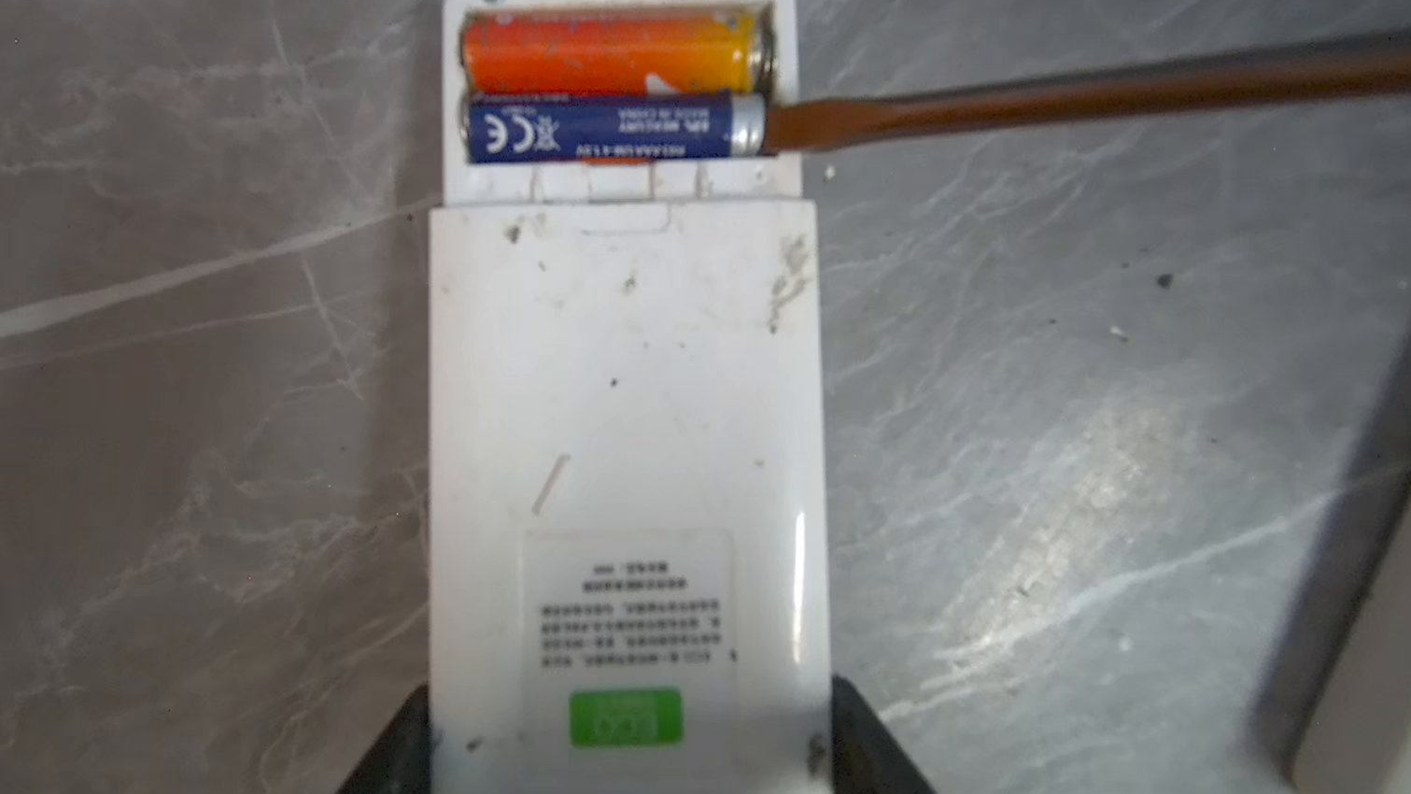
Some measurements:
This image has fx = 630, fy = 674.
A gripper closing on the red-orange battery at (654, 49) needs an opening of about 1.2 cm.
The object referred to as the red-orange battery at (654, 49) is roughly 4.6 cm long.
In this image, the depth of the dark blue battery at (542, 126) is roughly 9.0 cm.
